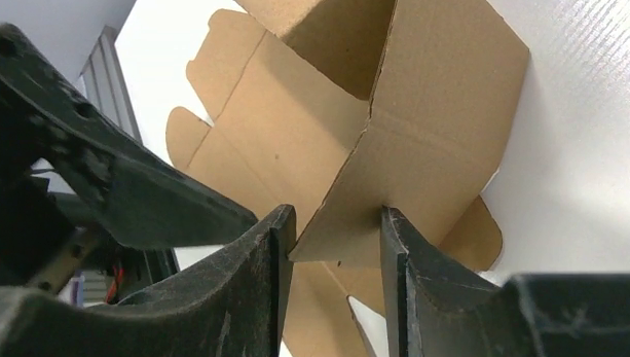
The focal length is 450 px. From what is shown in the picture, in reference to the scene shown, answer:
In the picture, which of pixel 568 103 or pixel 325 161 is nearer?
pixel 568 103

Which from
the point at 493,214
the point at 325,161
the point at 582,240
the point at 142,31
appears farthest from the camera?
the point at 142,31

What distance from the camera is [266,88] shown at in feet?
0.99

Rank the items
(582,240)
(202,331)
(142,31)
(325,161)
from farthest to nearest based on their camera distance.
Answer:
(142,31) → (325,161) → (582,240) → (202,331)

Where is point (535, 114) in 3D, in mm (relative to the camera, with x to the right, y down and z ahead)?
(89, -26, 171)

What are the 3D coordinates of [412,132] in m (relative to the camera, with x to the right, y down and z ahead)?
(0.030, -0.014, 0.133)

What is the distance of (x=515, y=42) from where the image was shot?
0.16 meters

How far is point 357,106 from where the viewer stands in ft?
0.79

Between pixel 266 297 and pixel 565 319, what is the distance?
8.2 cm

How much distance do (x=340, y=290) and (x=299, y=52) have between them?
0.451 ft

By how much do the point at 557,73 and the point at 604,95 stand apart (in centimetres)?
2.0

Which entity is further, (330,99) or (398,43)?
(330,99)

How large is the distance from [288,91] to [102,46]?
0.38 metres

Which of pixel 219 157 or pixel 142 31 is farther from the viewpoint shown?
pixel 142 31

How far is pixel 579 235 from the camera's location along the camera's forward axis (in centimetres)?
15.3

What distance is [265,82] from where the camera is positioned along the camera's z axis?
305 millimetres

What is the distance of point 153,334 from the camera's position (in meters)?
0.05

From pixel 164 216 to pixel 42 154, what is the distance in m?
0.05

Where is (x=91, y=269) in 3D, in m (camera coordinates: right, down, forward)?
(-0.184, 0.074, 0.387)

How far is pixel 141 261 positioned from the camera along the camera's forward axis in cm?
36.5

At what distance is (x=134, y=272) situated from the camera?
0.37 m

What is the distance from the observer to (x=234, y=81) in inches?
13.09

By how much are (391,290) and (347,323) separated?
0.12m
